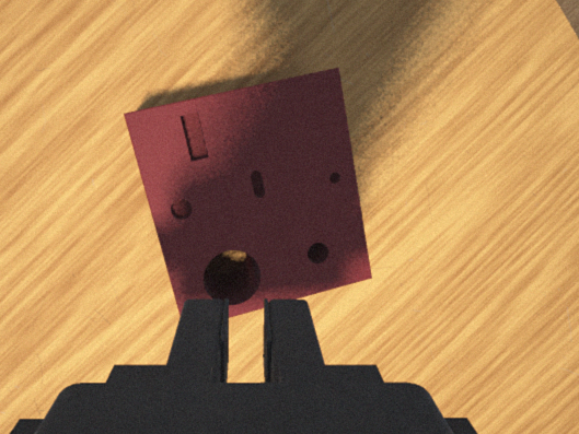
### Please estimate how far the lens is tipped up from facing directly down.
19 degrees

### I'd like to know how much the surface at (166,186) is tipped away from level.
0 degrees

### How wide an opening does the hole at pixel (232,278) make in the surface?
3 centimetres

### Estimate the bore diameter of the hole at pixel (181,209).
1 centimetre

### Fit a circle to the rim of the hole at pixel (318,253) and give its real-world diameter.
1 centimetre

